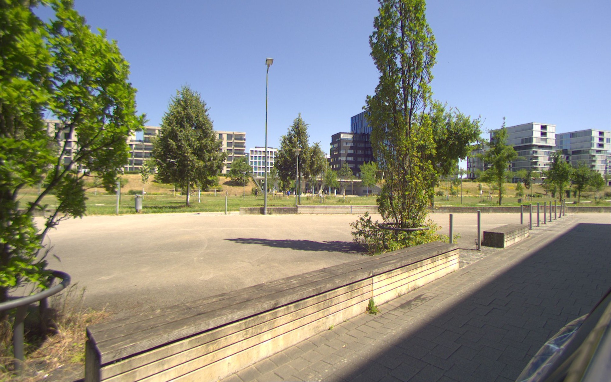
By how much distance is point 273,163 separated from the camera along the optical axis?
27.8 metres

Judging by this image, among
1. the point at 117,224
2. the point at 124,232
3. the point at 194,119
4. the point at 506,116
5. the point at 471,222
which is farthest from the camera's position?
the point at 506,116

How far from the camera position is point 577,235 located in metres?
10.4

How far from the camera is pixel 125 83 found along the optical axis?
307 cm

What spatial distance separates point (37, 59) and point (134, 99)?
805 mm

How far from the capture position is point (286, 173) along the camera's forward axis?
2755 centimetres

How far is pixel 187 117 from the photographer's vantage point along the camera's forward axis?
20951 mm

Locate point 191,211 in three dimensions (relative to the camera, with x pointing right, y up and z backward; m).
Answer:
(-6.20, -1.30, -17.87)

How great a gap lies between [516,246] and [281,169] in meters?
20.9

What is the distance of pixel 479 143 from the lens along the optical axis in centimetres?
2208

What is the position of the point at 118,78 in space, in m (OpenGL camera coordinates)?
(-1.57, 0.89, -2.70)

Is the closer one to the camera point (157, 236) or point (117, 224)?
point (157, 236)

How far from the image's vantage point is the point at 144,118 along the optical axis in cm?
292

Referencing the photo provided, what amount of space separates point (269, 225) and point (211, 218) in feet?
10.9

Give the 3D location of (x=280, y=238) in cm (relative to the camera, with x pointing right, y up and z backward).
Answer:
(-62, -143, -915)

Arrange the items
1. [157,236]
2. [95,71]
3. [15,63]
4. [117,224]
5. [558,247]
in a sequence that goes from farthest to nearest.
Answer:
[117,224] → [157,236] → [558,247] → [95,71] → [15,63]

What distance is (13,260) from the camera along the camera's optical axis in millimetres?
6685

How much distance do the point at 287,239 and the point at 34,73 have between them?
724 cm

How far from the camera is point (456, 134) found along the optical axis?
20.6 meters

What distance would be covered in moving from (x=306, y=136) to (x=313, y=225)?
16056mm

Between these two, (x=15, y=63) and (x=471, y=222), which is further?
(x=471, y=222)

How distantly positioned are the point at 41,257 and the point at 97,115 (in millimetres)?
6265

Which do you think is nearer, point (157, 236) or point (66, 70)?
point (66, 70)
